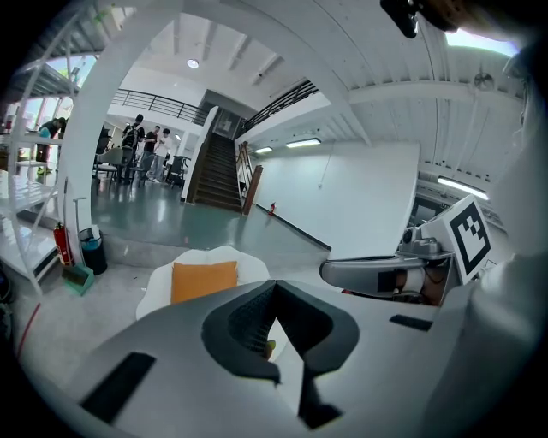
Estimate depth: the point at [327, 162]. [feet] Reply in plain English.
Estimated at 9.7ft.

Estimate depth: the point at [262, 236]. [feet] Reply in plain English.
Estimated at 7.0ft.

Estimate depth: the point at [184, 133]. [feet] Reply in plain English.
Estimated at 14.5ft.

